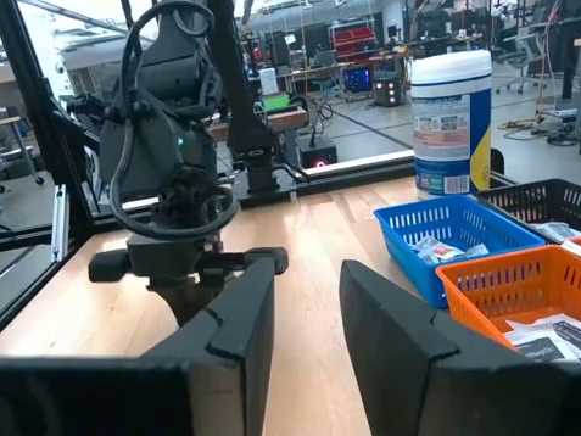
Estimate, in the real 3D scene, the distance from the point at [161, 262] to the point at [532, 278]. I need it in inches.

Around 13.1 in.

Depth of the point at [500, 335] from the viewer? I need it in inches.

Around 10.4 in.

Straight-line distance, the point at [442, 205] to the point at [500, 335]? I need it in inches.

Around 10.7 in.

